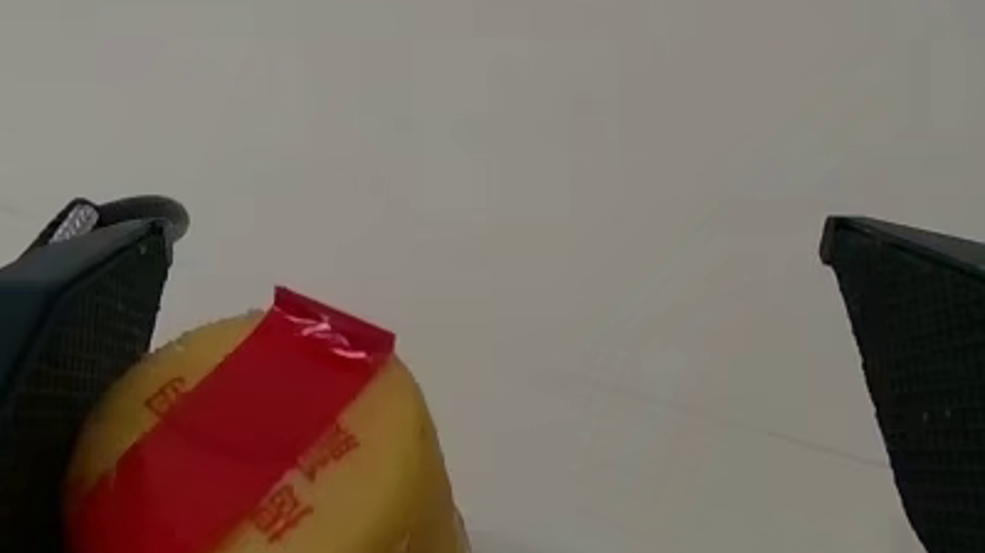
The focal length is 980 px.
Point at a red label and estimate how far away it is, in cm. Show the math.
Pixel: (201, 475)
Endpoints: (148, 401), (309, 513)
Size in pixels = √((309 − 148)² + (513 − 401)²) = 196 px
True size ≈ 1.4 cm
Distance from the camera = focal length × true size ÷ size in pixels = 980 × 1.4 ÷ 196 = 7.0 cm
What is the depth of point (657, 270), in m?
0.389
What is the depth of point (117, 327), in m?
0.078
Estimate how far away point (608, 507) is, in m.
0.305
